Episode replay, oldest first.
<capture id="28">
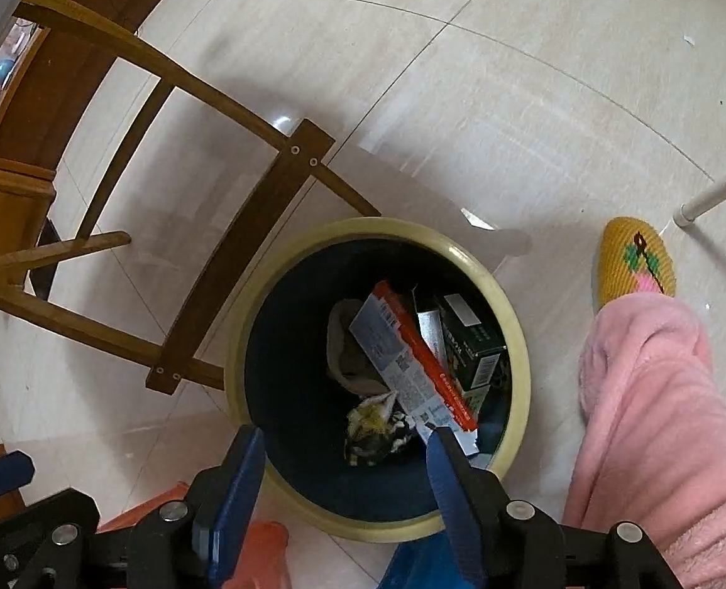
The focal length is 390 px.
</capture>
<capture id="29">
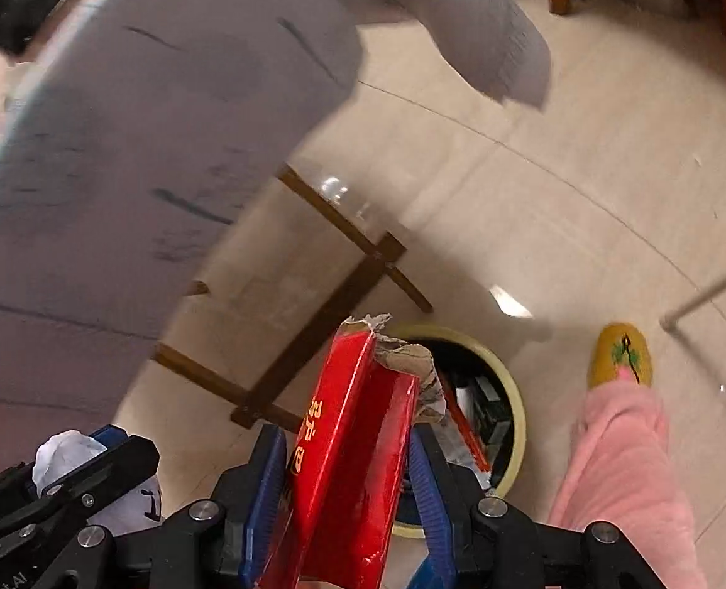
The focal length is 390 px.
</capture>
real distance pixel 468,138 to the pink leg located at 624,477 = 75.5 cm.
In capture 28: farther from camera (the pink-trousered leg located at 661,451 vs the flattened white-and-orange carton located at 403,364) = The flattened white-and-orange carton.
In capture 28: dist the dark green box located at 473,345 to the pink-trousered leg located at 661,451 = 18.4 cm.
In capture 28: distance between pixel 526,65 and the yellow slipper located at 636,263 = 36.7 cm.
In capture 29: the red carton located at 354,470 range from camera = 10.7 cm.
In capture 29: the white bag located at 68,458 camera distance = 10.5 cm.
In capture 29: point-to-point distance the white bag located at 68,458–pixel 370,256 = 55.2 cm.
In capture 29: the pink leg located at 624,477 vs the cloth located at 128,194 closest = The cloth.
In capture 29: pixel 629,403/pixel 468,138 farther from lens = Pixel 468,138.
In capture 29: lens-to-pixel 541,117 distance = 75.3 cm.
